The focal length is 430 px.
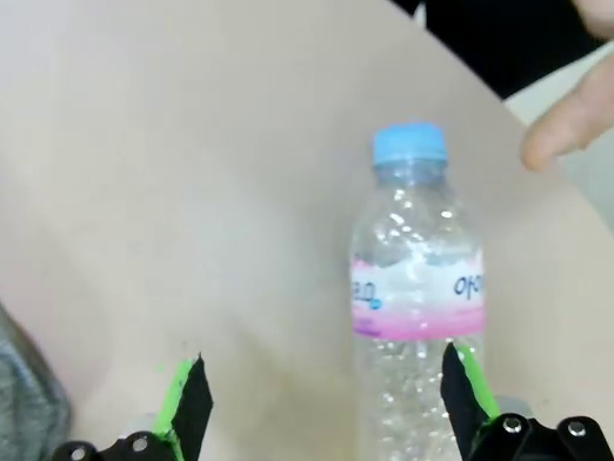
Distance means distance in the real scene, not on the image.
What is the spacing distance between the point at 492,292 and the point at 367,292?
0.080 m

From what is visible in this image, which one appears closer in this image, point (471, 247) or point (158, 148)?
point (471, 247)

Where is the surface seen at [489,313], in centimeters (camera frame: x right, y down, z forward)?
(9.2, 4.1, 20.3)

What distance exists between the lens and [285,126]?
0.701ft

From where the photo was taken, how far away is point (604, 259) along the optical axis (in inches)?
7.96

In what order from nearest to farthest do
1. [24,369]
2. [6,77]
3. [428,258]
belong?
1. [428,258]
2. [24,369]
3. [6,77]

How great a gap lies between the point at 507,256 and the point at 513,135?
65mm

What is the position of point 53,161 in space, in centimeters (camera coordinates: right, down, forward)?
(-14.6, -4.1, 21.8)

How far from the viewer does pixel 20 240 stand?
8.47 inches

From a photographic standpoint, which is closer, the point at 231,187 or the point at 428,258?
the point at 428,258

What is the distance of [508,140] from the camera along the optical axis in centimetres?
20.9

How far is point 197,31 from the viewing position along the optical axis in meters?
0.220

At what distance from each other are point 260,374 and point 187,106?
0.143 m

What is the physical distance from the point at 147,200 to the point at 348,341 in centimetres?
12.4

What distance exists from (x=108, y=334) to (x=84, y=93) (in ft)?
0.451

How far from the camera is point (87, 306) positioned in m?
0.211

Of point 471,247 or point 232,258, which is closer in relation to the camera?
point 471,247

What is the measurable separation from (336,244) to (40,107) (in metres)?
0.194

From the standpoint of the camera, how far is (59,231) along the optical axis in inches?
8.44

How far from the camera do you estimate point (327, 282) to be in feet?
0.680

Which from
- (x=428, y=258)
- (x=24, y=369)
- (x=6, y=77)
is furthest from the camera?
(x=6, y=77)

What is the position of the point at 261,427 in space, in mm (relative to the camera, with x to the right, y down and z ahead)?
(-23, 99, 203)

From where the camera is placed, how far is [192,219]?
21.2 cm
